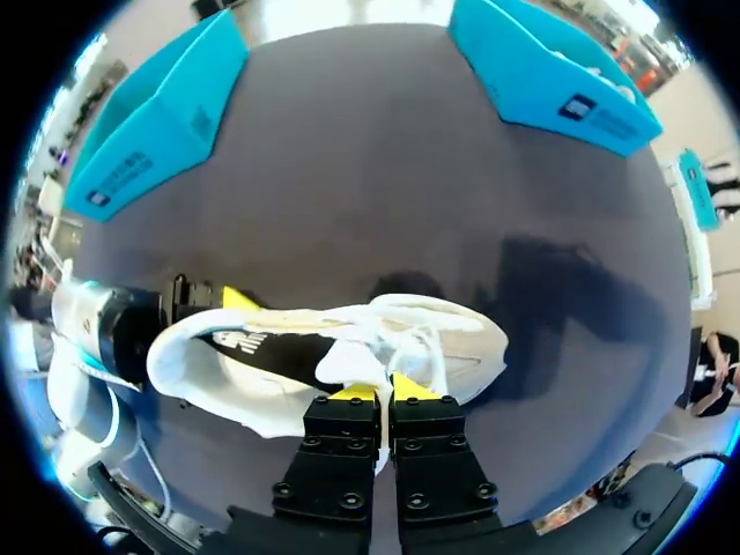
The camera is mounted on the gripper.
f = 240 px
which one closer to camera, pixel (x=426, y=338) or pixel (x=548, y=338)?
Answer:
Pixel (x=426, y=338).
Estimate the distance that separates pixel (x=494, y=273) and pixel (x=387, y=86).
Answer:
11.2 inches.
camera to pixel (x=494, y=273) distance pls
Answer:
9.2 inches.
